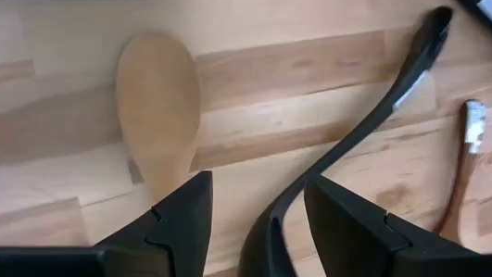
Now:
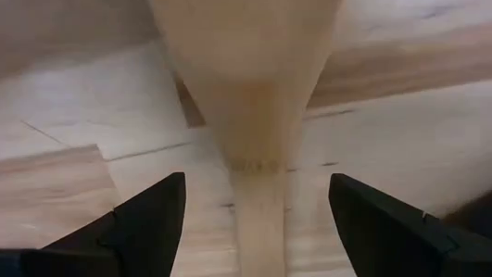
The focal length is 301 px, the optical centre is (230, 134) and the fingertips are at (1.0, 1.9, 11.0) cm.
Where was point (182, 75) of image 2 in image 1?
[132, 158]
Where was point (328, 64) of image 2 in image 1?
[198, 151]
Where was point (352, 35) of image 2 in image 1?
[206, 140]
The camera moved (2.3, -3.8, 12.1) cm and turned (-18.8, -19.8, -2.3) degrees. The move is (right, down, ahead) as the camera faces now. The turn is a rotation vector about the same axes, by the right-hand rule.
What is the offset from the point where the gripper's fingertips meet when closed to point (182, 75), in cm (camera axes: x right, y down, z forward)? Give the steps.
Same point in image 1: (132, 158)
Lens distortion: small
With the camera's turn undone = (132, 158) rotated by (18.8, 19.8, 2.3) degrees = (240, 56)
Shift in x = 240 - 182 = 58 px
Pixels from centre = 240 - 230 = 10 px
Depth = (focal length * move right - pixels from centre * move ahead) / shift = (301 * 2.3 - 10 * 12.1) / 58 = (692.3 - 121) / 58 = 571.3 / 58 = 9.8 cm
Right of the camera = (x - centre x) * depth / focal length = (182 - 230) * 9.8 / 301 = -1.6 cm
Down from the camera = (y - centre y) * depth / focal length = (75 - 134) * 9.8 / 301 = -1.9 cm
Offset = (right, down, depth) - fingertips = (-1.6, -1.9, 9.8) - (1.0, 1.9, 11.0) = (-2.6, -3.8, -1.2) cm
Between the fingers? no
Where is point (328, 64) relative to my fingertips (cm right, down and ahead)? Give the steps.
Same point in image 1: (198, 151)
Lens distortion: small, but the parallax is too slight for a reliable depth
Depth by eye ≈ 9.6 cm
Right of the camera = (x - centre x) * depth / focal length = (328 - 230) * 9.6 / 301 = 3.1 cm
Down from the camera = (y - centre y) * depth / focal length = (64 - 134) * 9.6 / 301 = -2.2 cm
Offset = (right, down, depth) - fingertips = (3.1, -2.2, 9.6) - (1.0, 1.9, 11.0) = (2.1, -4.1, -1.4) cm
Between the fingers? no
